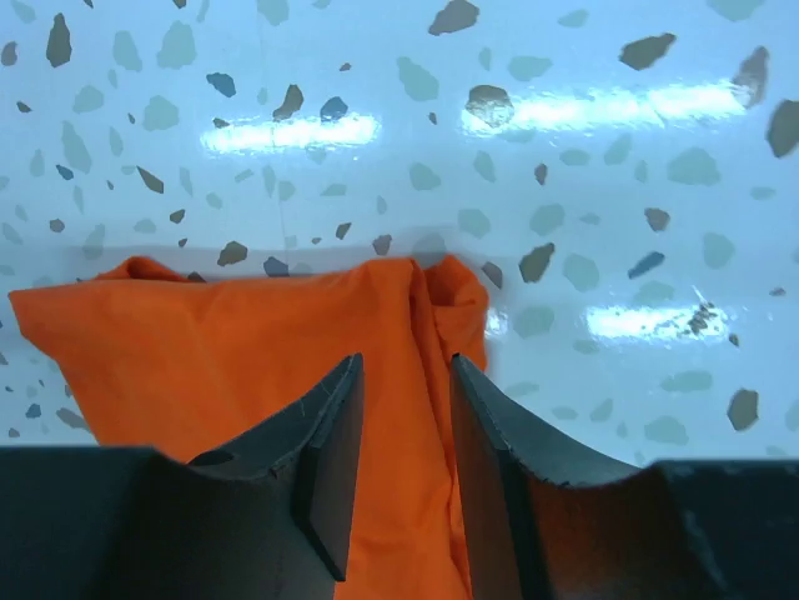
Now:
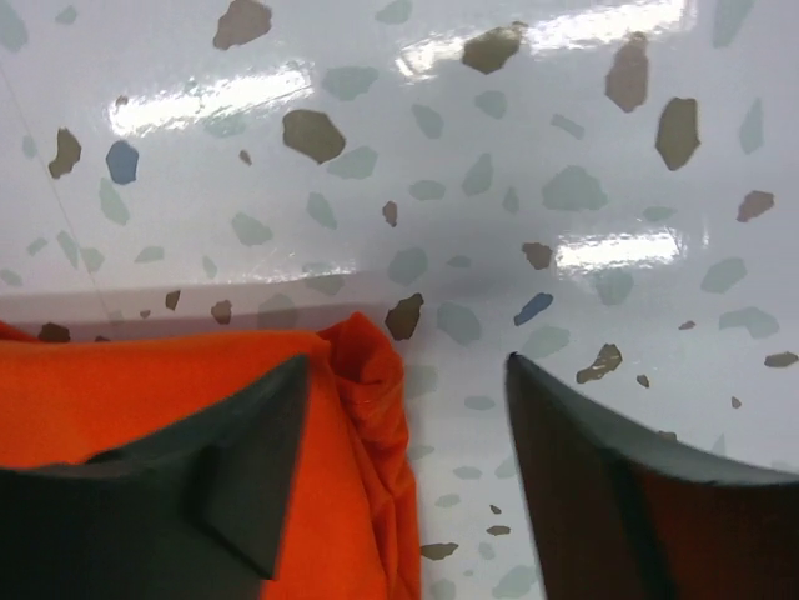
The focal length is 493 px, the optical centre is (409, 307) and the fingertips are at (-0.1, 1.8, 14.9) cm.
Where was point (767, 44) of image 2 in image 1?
out of view
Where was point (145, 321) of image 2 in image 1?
[315, 247]
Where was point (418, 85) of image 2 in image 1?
[581, 76]
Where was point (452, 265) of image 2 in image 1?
[584, 221]
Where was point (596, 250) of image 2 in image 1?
[706, 219]
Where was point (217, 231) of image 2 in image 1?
[395, 176]
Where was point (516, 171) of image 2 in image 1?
[649, 148]
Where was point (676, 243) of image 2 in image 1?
[775, 218]
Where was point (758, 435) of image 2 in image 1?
out of view
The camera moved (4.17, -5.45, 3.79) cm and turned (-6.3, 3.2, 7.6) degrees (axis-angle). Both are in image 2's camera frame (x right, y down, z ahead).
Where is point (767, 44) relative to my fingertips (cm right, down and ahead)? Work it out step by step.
In image 1: out of view, so can't triangulate
Depth by eye ≈ 13.4 cm
Right of the camera ≈ 9.9 cm
Down from the camera ≈ -7.3 cm
From the fingertips = (right, down, depth) − fingertips = (9.9, -7.3, 13.4) − (-0.1, 1.8, 14.9) = (10.0, -9.1, -1.5) cm
Between the fingers? no
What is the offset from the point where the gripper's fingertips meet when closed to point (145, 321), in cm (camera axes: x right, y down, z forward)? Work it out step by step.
In image 1: (315, 247)
Lens distortion: small
With the camera's turn undone = (315, 247) rotated by (6.3, -3.2, -7.6) degrees = (273, 205)
Disparity in x = 273 − 145 = 128 px
Pixels from centre = 273 − 409 = -136 px
Depth = (focal length × move right − pixels from centre × move ahead) / disparity = (493 × 4.17 − (-136) × 3.79) / 128 = (2055.81 − (-515.44)) / 128 = 2571.25 / 128 = 20.1 cm
Right of the camera = (x − centre x) × depth / focal length = (145 − 409) × 20.1 / 493 = -10.8 cm
Down from the camera = (y − centre y) × depth / focal length = (321 − 307) × 20.1 / 493 = 0.6 cm
From the fingertips = (right, down, depth) − fingertips = (-10.8, 0.6, 20.1) − (-0.1, 1.8, 14.9) = (-10.7, -1.2, 5.2) cm
Between the fingers? no
